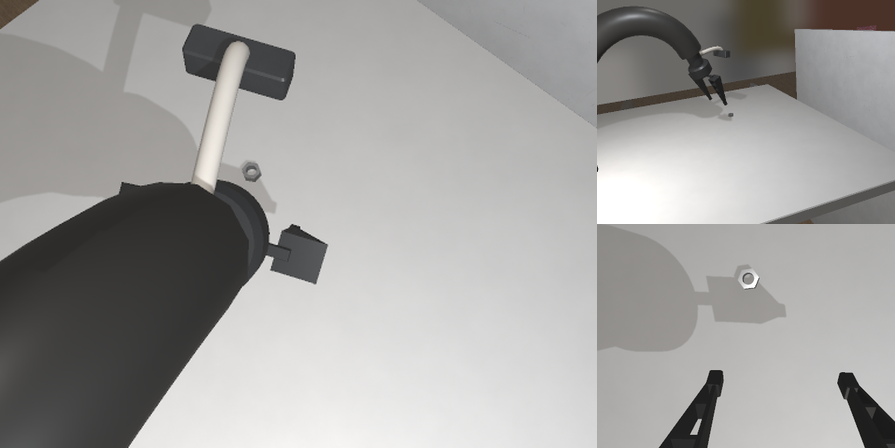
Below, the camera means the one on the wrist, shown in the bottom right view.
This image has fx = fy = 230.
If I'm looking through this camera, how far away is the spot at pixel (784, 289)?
24 cm
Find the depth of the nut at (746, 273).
23 cm
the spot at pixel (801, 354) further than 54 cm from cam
no
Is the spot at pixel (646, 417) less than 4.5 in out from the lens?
no
